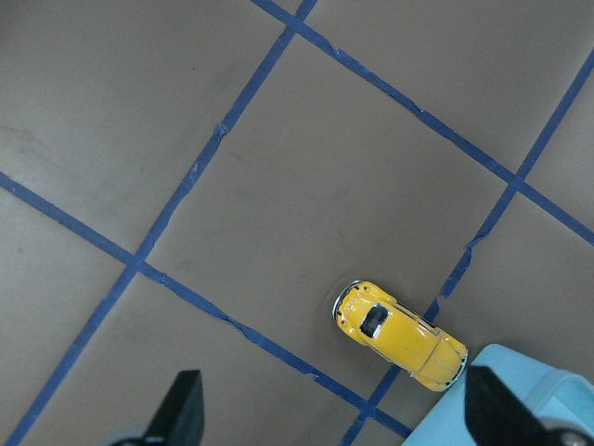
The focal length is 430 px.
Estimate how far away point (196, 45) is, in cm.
35.0
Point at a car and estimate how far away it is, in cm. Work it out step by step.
Location: (369, 315)
Edge pixels: (340, 295), (458, 375)
Span in the image = √((458 - 340)² + (375 - 295)²) = 143 px
True span ≈ 12.0 cm
Distance = focal length · true span / span in the image = 430 · 12.0 / 143 = 36.1 cm
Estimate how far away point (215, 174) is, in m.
0.36
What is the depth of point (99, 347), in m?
0.36
